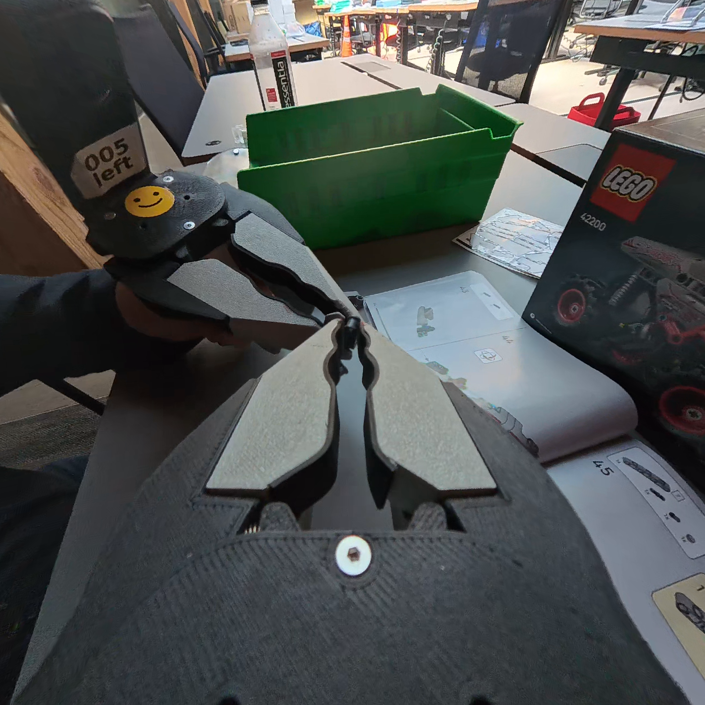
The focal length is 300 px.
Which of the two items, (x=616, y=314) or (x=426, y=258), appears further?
(x=426, y=258)

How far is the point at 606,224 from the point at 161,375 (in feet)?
1.129

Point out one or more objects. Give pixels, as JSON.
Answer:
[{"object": "small black pin", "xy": [349, 331]}]

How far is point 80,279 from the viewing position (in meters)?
0.234

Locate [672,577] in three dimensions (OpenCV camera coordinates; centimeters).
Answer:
(15.6, 11.0, 14.4)

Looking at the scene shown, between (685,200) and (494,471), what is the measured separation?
0.170 m

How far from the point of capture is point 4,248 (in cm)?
67.1

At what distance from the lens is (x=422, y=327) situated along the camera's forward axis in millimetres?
261

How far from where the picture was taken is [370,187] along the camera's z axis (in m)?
0.308

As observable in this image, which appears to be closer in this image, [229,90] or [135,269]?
[135,269]

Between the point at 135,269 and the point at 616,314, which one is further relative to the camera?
the point at 616,314

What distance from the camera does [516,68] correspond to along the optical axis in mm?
1121

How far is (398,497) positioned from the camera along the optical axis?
71 mm

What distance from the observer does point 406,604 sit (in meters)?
0.044

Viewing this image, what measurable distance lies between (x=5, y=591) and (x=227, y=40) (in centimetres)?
491.1

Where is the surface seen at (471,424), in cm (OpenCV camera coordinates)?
(3.2, 2.0, 8.0)

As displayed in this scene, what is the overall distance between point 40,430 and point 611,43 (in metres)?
3.093

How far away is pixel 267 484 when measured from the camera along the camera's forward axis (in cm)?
6.5
